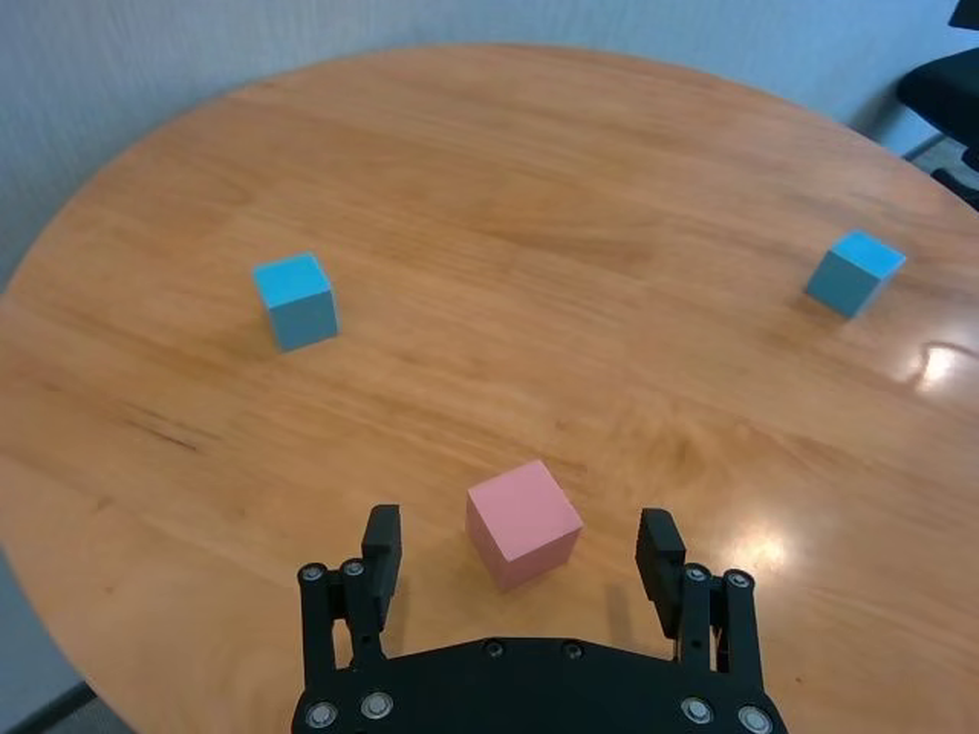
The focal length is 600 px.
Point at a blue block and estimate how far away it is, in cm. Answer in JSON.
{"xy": [294, 283], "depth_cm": 27.9}
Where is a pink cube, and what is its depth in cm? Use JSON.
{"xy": [522, 520], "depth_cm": 20.6}
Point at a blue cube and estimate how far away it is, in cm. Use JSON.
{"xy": [854, 271], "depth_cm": 31.3}
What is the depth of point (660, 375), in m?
0.293
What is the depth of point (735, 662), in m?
0.121
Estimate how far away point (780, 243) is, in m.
0.369
